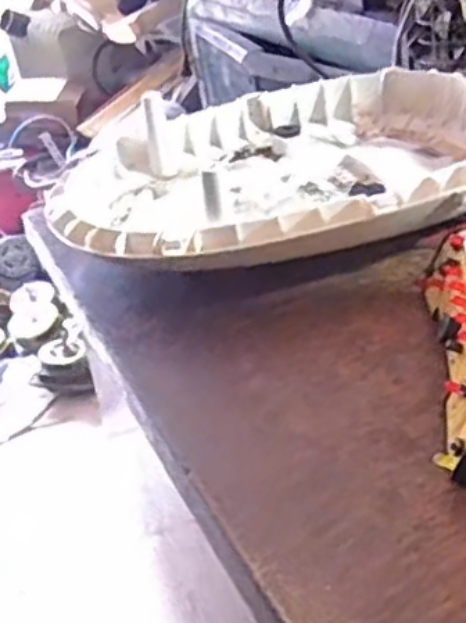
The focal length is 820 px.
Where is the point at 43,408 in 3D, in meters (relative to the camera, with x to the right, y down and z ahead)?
(-0.424, 0.215, 1.905)

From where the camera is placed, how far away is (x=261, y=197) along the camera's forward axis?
64.5cm

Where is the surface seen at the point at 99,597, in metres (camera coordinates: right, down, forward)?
(-0.210, 0.449, 1.362)

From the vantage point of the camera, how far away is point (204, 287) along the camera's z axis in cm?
53.3

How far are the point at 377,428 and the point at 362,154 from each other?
1.077ft

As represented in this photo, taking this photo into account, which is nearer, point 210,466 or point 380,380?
point 210,466

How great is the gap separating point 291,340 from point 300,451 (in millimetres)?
94

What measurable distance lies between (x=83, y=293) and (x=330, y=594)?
296 mm

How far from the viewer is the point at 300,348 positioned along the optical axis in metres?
0.466

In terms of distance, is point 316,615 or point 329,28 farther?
point 329,28

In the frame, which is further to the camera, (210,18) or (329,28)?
(210,18)

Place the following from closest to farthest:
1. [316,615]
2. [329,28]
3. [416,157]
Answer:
1. [316,615]
2. [416,157]
3. [329,28]

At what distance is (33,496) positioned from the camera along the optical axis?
5.469 ft

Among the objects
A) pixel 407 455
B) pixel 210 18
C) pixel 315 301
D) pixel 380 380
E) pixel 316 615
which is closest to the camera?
pixel 316 615

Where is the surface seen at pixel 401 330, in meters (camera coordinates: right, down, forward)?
(0.097, 0.011, 0.469)

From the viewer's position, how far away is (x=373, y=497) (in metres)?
0.363

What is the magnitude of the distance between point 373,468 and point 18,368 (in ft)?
5.618

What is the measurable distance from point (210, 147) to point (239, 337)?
271 mm

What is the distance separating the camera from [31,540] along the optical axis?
153.4 cm

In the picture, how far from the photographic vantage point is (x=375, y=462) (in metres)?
0.380

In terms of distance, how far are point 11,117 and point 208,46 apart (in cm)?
99.7

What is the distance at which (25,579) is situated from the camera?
1.456m

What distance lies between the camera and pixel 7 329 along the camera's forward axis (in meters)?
2.097
